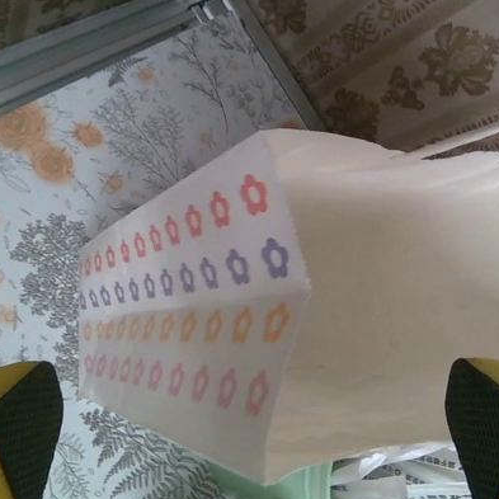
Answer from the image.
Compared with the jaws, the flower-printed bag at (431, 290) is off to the right.
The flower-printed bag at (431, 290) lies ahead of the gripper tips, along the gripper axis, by 11.3 cm.
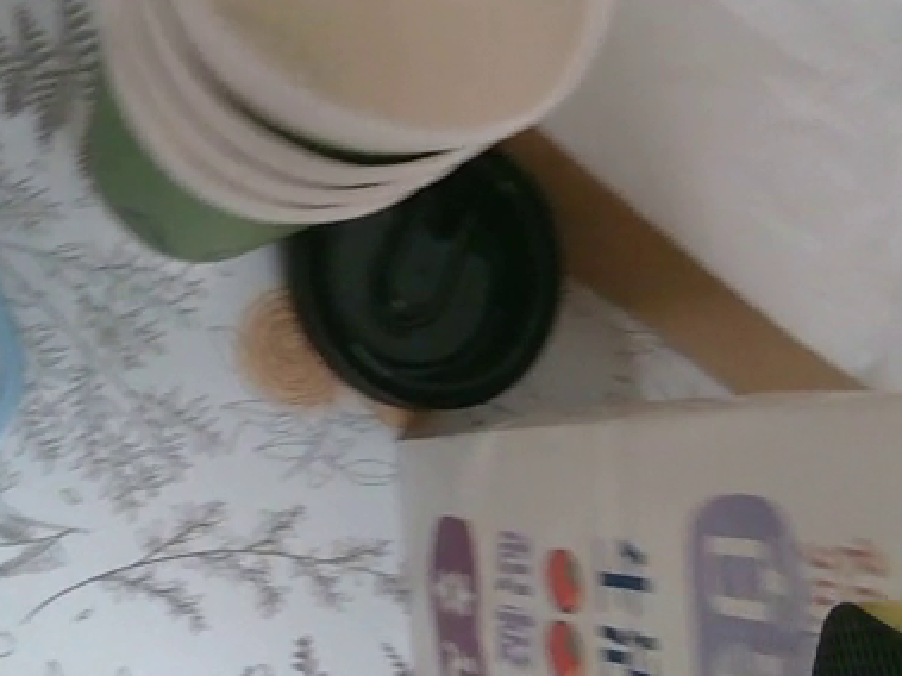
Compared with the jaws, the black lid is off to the right.
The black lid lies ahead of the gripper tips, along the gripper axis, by 21.3 cm.
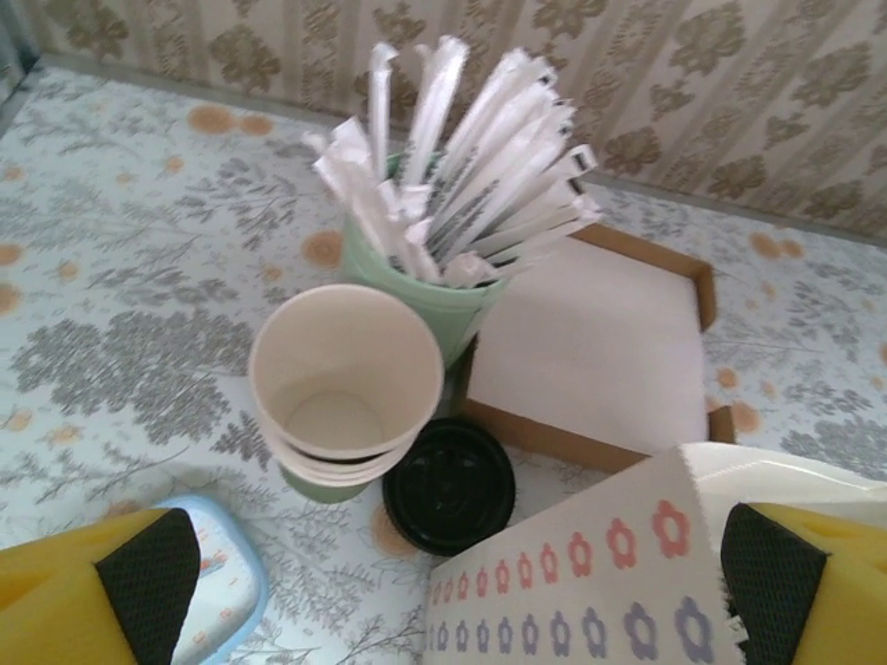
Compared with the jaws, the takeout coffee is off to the left.
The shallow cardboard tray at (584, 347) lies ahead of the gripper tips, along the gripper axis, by 31.5 cm.
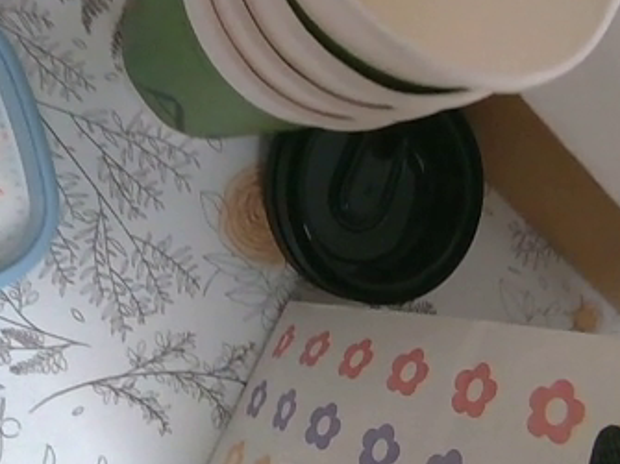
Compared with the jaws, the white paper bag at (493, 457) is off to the right.
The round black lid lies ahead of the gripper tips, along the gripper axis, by 19.2 cm.
